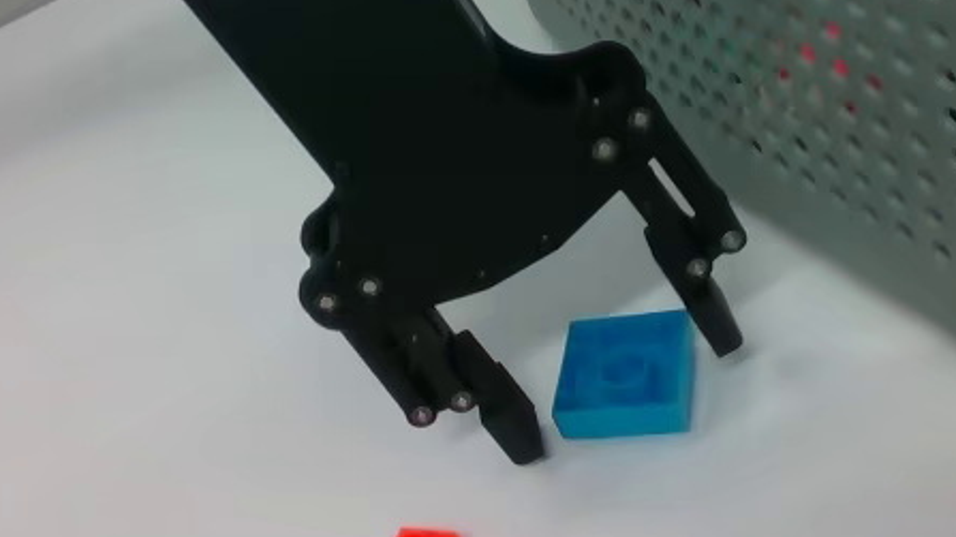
If you stood in front of the camera, facing it, which way, right or left, would you turn your head to look straight at the blue block at (627,362)?
Left

If this image were split down the middle into two tiles, which tile would hold the blue block at (627,362), left or right?
Right

